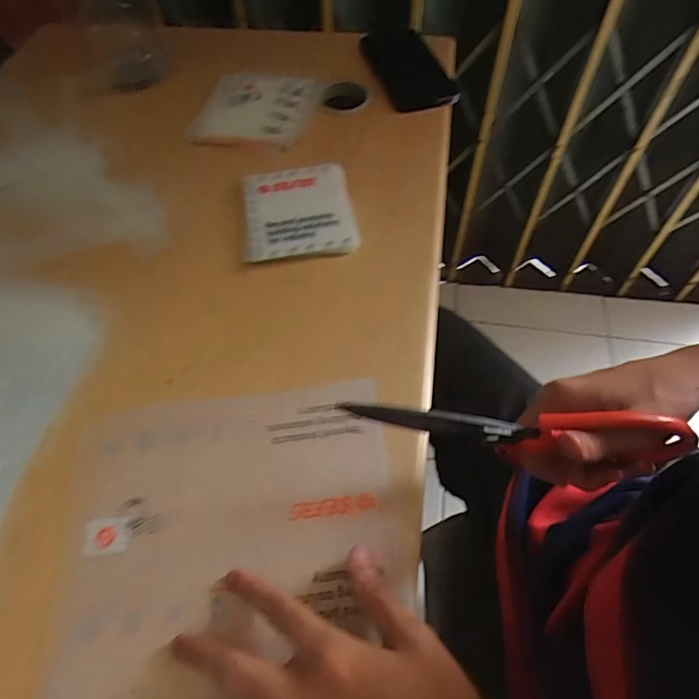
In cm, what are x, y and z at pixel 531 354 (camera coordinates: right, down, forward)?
(47.1, 1.4, 122.4)

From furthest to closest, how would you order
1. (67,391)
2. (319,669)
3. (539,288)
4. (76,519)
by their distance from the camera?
1. (539,288)
2. (67,391)
3. (76,519)
4. (319,669)

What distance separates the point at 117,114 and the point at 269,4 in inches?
18.80

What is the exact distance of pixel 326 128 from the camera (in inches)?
19.68

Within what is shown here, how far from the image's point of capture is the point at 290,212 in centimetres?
43.1

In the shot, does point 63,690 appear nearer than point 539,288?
Yes

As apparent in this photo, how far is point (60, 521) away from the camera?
0.30 metres

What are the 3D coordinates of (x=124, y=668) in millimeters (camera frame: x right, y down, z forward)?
(-126, 177, 262)

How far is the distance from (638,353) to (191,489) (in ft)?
4.15

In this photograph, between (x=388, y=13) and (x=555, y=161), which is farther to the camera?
(x=555, y=161)

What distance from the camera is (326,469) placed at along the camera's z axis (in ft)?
1.04

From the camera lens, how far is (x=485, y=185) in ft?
3.59

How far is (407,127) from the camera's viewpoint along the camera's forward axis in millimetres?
507

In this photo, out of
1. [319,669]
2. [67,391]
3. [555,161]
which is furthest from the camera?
[555,161]

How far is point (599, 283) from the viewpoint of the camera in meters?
1.39

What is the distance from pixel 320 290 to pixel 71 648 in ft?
0.95

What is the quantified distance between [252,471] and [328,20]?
2.879 feet

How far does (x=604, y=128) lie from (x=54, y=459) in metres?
1.09

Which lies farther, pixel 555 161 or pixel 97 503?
pixel 555 161

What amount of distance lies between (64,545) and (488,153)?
103.2 cm

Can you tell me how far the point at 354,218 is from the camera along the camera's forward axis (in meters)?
0.43

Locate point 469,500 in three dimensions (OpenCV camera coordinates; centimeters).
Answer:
(14.9, 18.8, 58.7)

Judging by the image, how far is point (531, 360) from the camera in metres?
1.22
